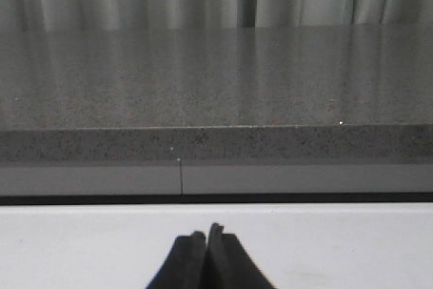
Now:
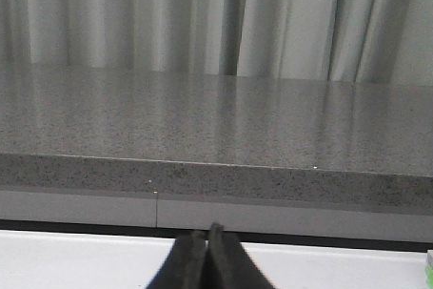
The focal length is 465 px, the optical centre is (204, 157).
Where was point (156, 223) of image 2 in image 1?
[182, 190]
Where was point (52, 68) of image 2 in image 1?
[67, 35]
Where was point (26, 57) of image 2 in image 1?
[40, 26]
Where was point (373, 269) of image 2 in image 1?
[406, 223]
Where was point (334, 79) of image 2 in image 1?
[358, 22]
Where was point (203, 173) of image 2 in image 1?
[224, 136]
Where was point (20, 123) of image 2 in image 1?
[39, 97]
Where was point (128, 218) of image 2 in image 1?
[154, 187]
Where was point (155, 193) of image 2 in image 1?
[178, 160]
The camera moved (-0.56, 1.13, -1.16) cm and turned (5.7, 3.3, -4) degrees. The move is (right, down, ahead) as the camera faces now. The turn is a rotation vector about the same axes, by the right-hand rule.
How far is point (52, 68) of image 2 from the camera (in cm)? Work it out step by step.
In image 1: (67, 35)
Lens distortion: small
Without the rotation = (67, 35) rotated by (-5.7, -3.3, 4) degrees = (48, 72)
Shift in x = 48 - 52 = -4 px, too small to triangulate
Depth by eye ≈ 106.5 cm
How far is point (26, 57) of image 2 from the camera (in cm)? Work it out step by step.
In image 1: (40, 26)
Lens distortion: small
Without the rotation = (40, 26) rotated by (-5.7, -3.3, 4) degrees = (22, 61)
Shift in x = 22 - 26 = -4 px, too small to triangulate
Depth by eye ≈ 114.4 cm
